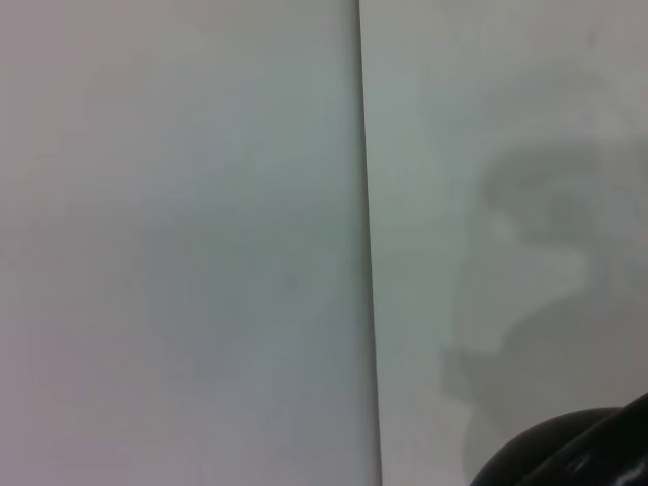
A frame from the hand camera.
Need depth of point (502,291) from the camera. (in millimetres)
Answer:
351 millimetres
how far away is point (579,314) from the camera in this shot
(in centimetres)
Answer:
32.4 centimetres
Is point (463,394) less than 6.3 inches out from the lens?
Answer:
nope
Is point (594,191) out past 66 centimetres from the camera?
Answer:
nope
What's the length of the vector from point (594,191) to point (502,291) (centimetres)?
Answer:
7.3 centimetres
